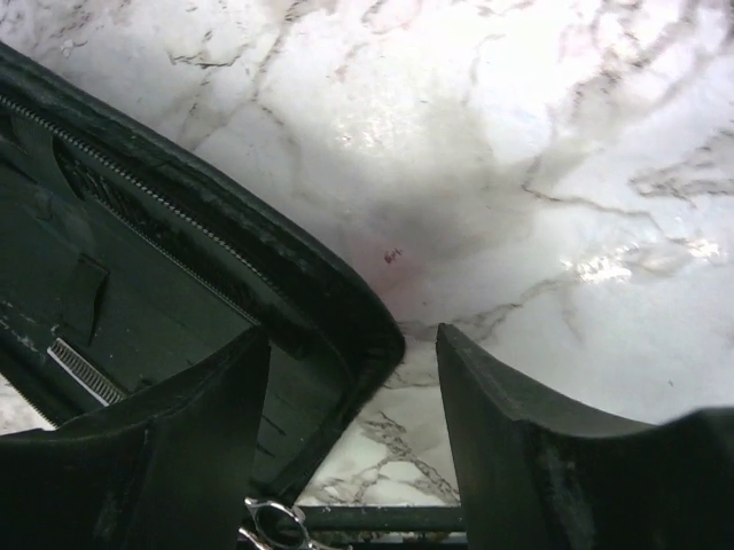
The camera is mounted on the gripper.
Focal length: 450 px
left/right shift for the silver toothed scissors (m) ... 0.036 left
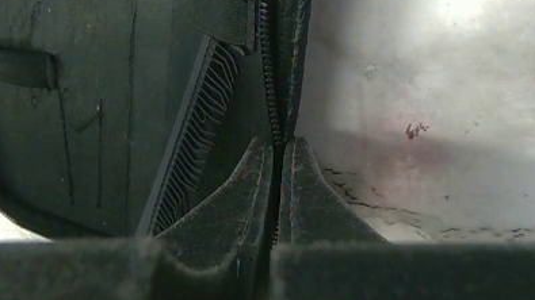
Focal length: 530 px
left/right shift for the strap at (29,69) (m) ... 0.112 left
